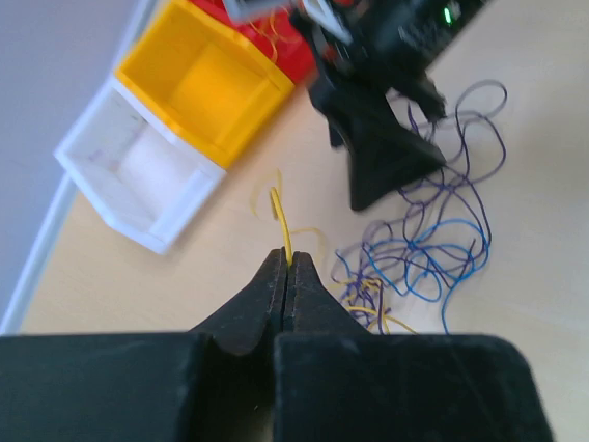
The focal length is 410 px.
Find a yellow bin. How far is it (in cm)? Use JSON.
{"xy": [196, 73], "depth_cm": 52.6}
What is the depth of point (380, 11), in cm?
22.7
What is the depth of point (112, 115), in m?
0.49
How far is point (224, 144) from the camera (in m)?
0.43
